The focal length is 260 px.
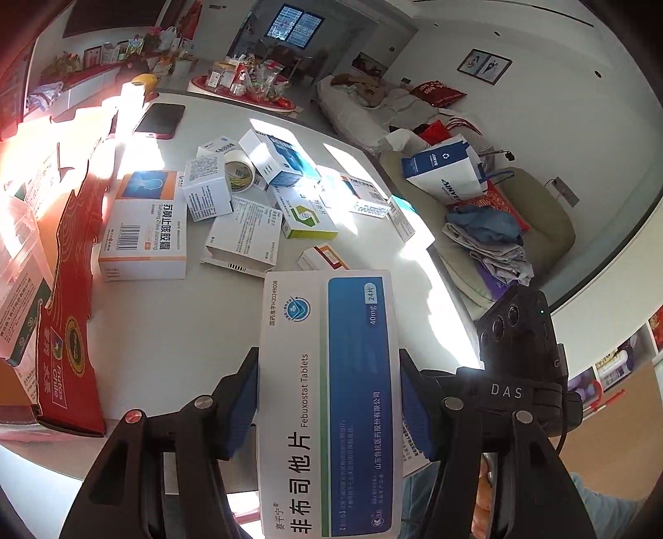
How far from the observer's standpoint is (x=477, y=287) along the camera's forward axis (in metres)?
0.74

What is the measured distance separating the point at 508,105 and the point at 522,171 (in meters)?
0.95

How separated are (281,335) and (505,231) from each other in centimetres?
89.1

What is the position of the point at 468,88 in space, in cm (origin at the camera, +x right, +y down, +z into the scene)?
(151.1, -210.4, 176.7)

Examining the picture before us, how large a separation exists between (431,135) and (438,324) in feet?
5.19

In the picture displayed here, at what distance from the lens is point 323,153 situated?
0.52 metres

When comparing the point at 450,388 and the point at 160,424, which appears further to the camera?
the point at 450,388

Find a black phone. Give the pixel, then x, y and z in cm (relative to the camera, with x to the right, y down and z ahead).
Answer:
[159,120], at (-28.8, -28.4, 29.8)

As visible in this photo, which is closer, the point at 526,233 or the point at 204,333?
the point at 204,333

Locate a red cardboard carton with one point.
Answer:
[70,290]

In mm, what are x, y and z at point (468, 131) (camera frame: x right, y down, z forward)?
(1193, -1304, 1617)

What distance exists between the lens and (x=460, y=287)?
79.7cm

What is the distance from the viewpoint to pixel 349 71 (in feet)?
11.84

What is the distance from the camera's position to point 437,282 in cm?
41.4

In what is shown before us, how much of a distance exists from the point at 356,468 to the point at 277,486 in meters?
0.03

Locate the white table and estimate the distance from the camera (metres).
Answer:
[165,331], 0.162 metres

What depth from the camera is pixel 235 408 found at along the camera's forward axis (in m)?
0.07

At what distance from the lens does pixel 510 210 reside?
111.3 centimetres

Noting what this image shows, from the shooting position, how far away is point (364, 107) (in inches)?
99.23

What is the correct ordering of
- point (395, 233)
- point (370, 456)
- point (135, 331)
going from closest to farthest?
point (370, 456), point (135, 331), point (395, 233)
